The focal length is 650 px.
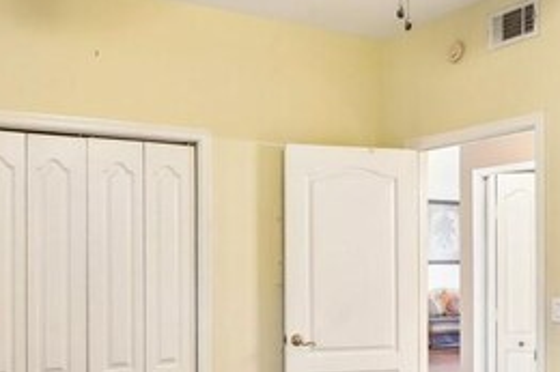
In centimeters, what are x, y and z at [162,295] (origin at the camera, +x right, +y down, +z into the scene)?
(-64, 60, 343)

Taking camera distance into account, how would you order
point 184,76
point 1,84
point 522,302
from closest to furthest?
point 1,84, point 184,76, point 522,302

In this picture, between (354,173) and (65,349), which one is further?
(354,173)

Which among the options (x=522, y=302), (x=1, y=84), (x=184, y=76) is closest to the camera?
(x=1, y=84)

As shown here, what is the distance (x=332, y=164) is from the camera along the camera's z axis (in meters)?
3.87

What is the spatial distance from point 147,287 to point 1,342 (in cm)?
79

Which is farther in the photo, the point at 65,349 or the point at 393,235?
the point at 393,235

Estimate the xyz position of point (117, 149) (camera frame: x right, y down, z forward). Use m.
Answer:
(-0.86, -0.18, 3.36)

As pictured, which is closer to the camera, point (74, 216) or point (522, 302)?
point (74, 216)

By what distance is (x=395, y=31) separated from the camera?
4.18m

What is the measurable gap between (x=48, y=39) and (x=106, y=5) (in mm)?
369

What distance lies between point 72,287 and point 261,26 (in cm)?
185

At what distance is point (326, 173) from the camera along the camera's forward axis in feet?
12.6

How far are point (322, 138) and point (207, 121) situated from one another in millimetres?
789

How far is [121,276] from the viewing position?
3315mm

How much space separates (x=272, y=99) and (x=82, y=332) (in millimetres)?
1721

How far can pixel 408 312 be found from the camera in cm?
393

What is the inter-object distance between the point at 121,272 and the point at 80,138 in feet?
2.35

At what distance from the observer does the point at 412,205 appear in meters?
4.01

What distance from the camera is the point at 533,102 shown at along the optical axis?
10.9ft

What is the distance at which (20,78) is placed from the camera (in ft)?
10.2

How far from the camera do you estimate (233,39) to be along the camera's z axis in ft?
12.4

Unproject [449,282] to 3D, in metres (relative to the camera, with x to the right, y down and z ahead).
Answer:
(2.57, 1.53, 10.23)
